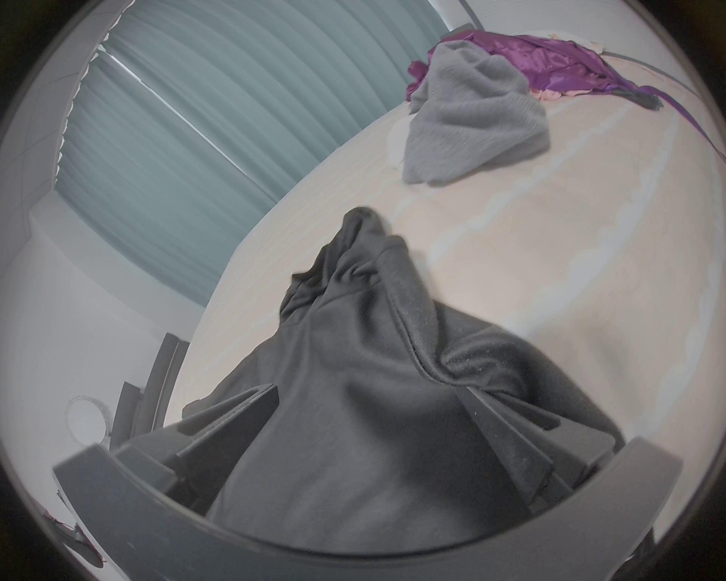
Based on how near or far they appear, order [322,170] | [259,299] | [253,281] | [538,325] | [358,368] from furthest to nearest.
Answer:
[322,170] > [253,281] > [259,299] > [358,368] > [538,325]

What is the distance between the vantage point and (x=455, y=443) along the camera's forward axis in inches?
2.68

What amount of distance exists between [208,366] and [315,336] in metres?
0.35

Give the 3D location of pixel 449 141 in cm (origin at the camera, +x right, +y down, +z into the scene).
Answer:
(8.0, -13.8, 14.4)

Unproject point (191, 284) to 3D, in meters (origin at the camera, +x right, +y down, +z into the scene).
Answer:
(-1.831, -0.067, 1.685)

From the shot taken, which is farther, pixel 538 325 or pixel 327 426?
pixel 327 426

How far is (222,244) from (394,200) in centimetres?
180.2

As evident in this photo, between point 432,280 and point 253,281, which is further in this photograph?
point 253,281

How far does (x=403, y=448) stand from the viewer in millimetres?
77

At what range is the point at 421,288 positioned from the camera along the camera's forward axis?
109 mm

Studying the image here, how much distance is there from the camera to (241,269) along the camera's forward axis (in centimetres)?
58.6

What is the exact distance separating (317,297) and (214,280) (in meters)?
2.13

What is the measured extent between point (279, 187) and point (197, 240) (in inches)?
36.16

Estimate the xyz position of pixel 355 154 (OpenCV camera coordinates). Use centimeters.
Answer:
(-2.0, -38.7, 48.9)

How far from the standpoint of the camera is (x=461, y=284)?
0.362ft

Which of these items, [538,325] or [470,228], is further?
[470,228]

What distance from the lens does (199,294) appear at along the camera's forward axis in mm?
1795

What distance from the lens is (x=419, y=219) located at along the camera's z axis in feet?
0.54

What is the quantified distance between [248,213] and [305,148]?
0.65 metres

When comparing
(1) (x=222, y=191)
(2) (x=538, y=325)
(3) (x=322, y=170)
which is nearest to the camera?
(2) (x=538, y=325)

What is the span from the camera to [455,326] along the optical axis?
0.303ft

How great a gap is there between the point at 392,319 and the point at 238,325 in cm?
31.5

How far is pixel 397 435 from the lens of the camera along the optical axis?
84 mm
